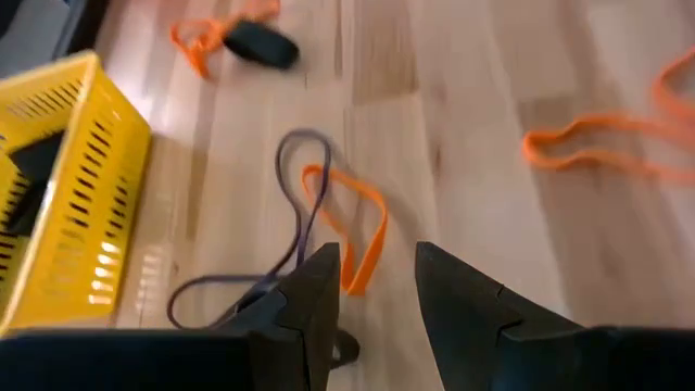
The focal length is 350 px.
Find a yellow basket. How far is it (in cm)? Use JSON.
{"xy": [61, 266], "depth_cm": 16.5}
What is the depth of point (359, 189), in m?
0.18
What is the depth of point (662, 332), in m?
0.04
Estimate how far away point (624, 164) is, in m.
0.15
